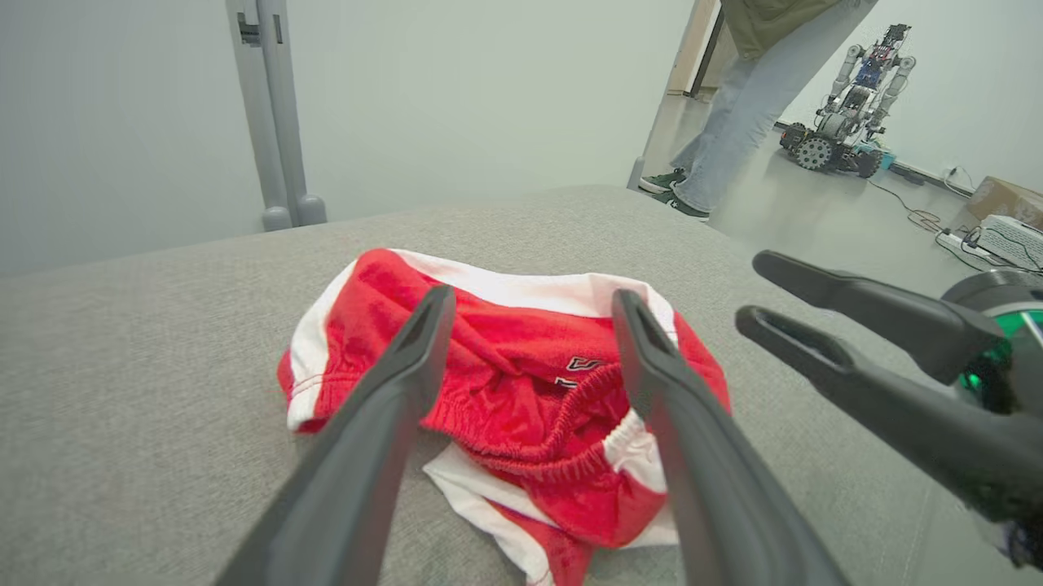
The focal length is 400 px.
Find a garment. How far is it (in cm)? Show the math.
Position in the image: (521, 391)
Edges: (444, 497), (593, 272)
Size in the image = √((593 - 444)² + (497 - 272)²) = 270 px
Physical size ≈ 13.3 cm
Distance = focal length · physical size / size in the image = 400 · 13.3 / 270 = 19.7 cm
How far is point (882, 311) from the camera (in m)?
0.13
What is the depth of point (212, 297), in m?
0.24
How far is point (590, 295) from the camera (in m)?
0.22
